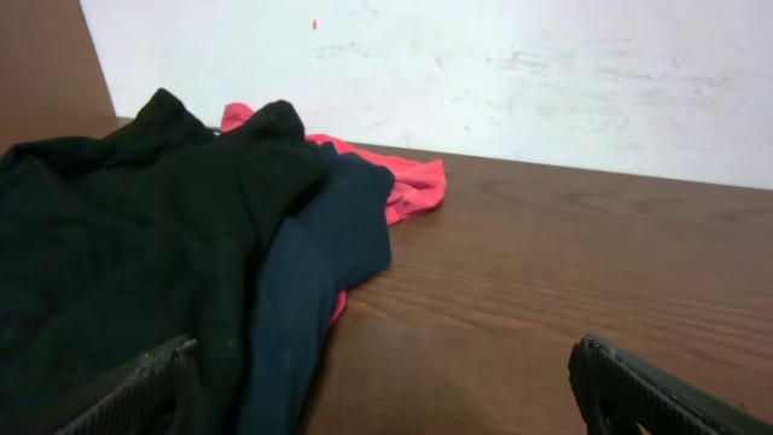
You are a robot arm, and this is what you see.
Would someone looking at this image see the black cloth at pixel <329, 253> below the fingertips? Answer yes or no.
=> no
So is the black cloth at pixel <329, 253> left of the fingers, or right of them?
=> left
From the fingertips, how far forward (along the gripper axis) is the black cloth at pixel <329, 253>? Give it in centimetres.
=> 19.0
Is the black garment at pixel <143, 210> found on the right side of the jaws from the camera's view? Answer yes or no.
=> no
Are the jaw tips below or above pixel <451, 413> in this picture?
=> above
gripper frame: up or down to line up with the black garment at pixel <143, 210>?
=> down
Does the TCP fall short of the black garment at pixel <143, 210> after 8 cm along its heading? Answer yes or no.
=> yes
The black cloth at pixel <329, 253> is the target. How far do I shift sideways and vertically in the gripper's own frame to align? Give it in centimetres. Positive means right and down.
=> [-4.7, 8.6]
